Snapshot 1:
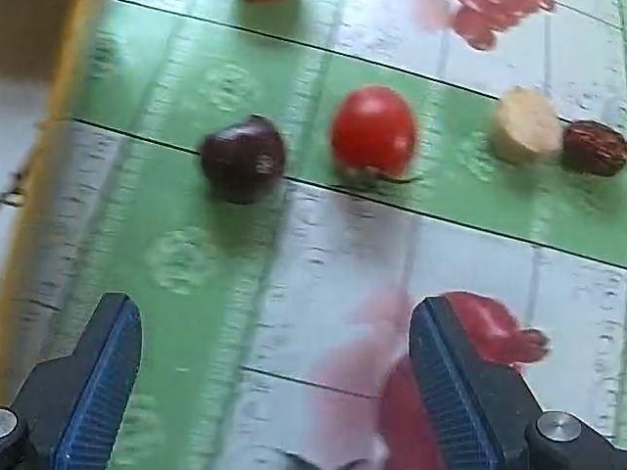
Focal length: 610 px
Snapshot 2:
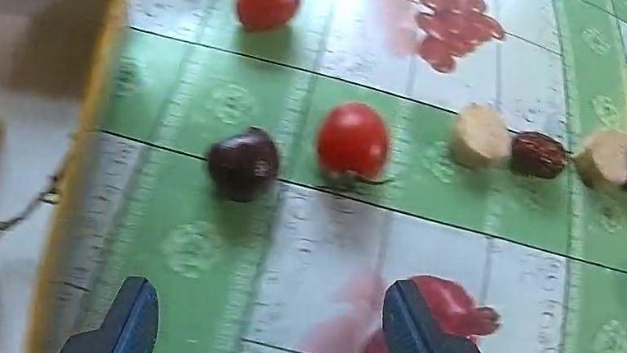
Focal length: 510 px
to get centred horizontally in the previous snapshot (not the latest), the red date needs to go left.
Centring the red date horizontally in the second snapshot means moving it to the left.
